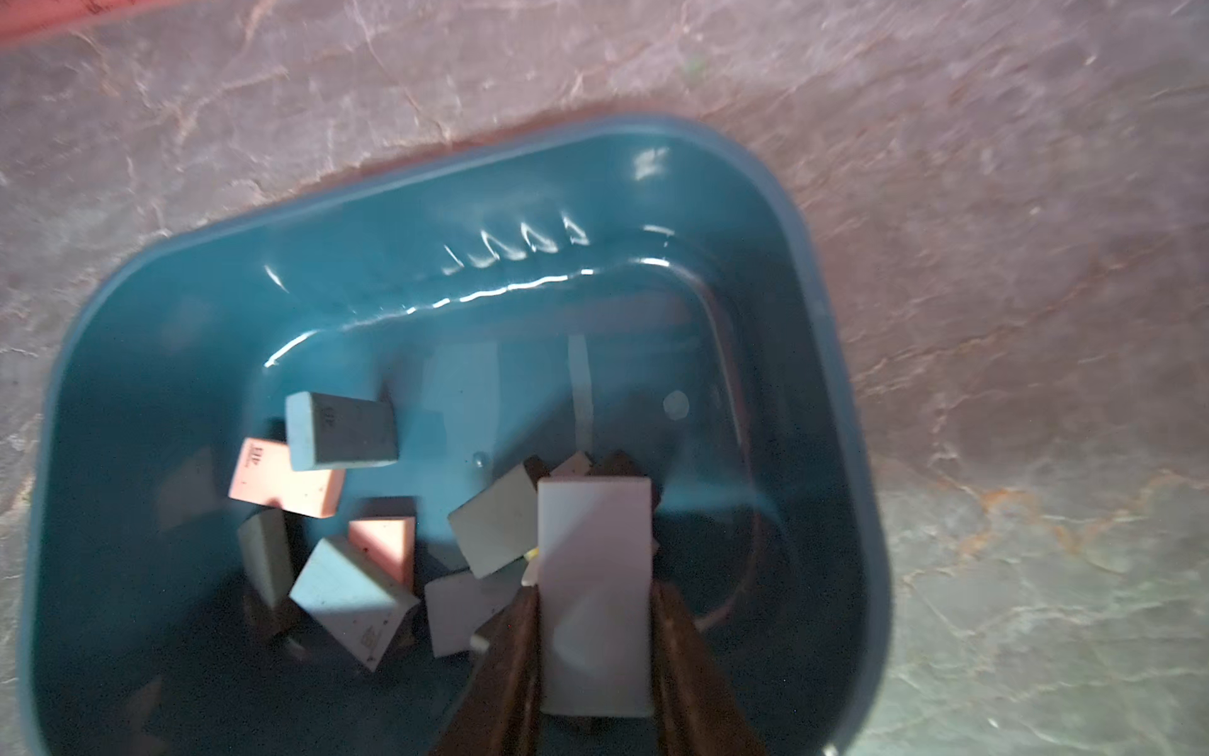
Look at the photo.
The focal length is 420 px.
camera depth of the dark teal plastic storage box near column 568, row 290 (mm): 180
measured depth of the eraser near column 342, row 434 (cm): 16
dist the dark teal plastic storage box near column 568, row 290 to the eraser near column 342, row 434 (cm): 10
